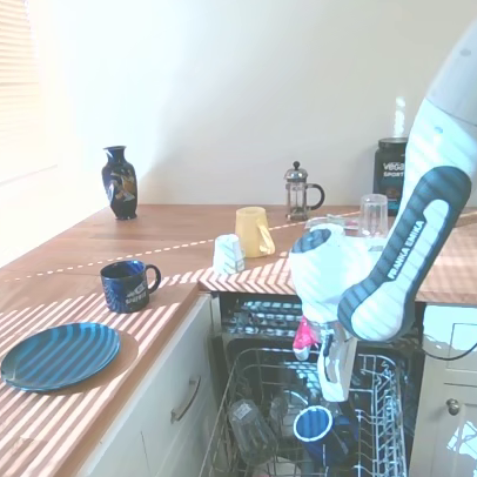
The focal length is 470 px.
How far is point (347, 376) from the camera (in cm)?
77.5
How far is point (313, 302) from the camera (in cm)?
73.5
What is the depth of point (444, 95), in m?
0.53
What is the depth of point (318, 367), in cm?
74.1
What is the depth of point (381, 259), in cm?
59.7
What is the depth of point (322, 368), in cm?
72.3
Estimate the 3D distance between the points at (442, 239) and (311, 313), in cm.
25.0
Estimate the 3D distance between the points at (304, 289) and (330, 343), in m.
0.10
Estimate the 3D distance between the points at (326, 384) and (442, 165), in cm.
37.7
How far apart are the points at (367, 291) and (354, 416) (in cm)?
32.5
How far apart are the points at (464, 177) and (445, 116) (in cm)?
7.4
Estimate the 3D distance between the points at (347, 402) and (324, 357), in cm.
13.7
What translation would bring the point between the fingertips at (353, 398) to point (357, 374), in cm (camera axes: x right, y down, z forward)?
1.3, -4.3, 1.6
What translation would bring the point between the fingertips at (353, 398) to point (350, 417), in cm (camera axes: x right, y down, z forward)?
-1.5, 2.2, -3.9
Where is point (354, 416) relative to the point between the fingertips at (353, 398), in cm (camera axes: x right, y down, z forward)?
-1.0, 1.9, -4.5
